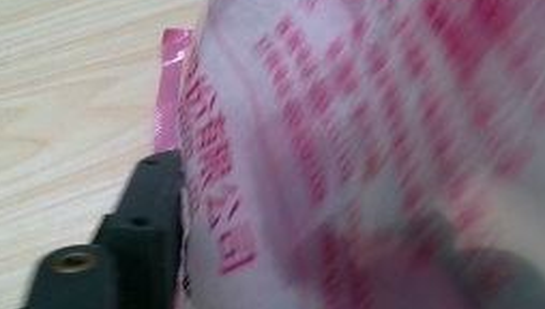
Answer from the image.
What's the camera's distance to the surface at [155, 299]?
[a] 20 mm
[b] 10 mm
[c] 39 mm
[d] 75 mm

d

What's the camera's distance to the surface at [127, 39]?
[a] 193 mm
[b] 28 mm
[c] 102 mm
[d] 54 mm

a

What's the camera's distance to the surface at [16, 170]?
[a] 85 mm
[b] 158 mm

b

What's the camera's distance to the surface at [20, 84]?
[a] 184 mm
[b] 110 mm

a

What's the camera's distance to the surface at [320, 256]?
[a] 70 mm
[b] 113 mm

a

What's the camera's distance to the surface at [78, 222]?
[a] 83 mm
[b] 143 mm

b

